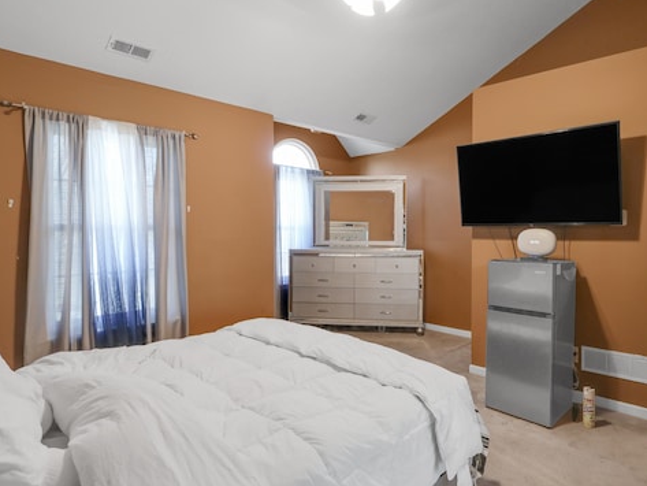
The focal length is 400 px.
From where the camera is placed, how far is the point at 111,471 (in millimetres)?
926

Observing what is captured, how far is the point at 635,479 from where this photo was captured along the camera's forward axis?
190cm

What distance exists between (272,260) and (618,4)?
155 inches

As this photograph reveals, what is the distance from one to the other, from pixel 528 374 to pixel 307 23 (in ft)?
10.1

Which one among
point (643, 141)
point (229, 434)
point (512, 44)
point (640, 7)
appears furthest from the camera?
point (512, 44)

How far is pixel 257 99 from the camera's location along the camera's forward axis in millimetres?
3882

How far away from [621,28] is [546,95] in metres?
1.08

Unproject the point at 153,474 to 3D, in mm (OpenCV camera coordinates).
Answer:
(-370, 511, 934)

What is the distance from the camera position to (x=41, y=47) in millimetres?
2909

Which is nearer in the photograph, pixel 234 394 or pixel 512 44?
pixel 234 394

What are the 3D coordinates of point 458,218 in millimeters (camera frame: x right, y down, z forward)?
(1663, -304, 4692)

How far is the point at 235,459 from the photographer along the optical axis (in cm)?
103

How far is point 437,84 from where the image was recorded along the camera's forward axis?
163 inches

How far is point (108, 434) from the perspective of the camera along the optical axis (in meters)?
1.00

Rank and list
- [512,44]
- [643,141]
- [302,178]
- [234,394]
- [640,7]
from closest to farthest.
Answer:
[234,394]
[643,141]
[640,7]
[512,44]
[302,178]

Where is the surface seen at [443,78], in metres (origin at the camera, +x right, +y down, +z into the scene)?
(1.29, -1.75, 4.06)

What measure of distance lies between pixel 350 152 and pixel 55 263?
13.2 feet

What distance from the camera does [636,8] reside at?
9.93ft

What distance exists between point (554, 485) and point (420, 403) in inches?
41.2

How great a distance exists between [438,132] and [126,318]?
12.8ft

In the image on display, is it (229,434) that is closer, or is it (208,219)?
(229,434)

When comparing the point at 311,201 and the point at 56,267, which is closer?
the point at 56,267

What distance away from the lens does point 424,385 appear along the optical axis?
1.59 metres
